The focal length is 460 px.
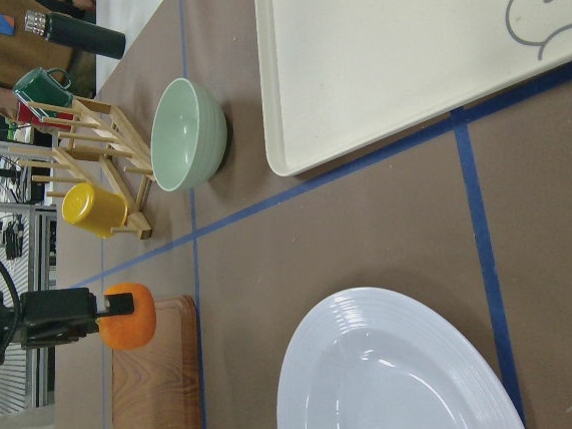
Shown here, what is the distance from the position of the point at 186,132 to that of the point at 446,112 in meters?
0.38

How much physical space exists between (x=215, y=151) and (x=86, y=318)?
0.22 m

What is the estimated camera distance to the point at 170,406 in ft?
2.01

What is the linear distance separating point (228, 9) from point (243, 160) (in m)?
0.20

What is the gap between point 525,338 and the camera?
0.890ft

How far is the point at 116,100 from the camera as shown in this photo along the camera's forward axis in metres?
0.92

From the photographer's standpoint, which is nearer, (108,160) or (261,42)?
(261,42)

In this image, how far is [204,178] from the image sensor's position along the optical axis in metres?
0.55

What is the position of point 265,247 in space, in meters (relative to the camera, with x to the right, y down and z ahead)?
(-0.021, 0.034, 0.486)

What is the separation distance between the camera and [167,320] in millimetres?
635

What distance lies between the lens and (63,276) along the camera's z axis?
3.843 ft

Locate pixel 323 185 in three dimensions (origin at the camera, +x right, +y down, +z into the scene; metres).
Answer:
(0.034, -0.026, 0.420)

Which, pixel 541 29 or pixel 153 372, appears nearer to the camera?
pixel 541 29

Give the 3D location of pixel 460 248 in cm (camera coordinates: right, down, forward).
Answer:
(11.7, 2.2, 30.8)

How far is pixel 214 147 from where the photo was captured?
52.3cm

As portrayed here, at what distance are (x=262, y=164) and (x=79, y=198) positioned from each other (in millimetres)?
355

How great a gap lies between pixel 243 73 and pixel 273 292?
257 mm

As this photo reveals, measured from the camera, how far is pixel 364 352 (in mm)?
344

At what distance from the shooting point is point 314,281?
42.3 cm

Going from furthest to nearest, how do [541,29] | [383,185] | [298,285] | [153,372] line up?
[153,372] → [298,285] → [383,185] → [541,29]

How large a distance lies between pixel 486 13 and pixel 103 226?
613mm

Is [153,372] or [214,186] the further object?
[153,372]

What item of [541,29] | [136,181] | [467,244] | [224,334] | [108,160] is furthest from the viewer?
[108,160]
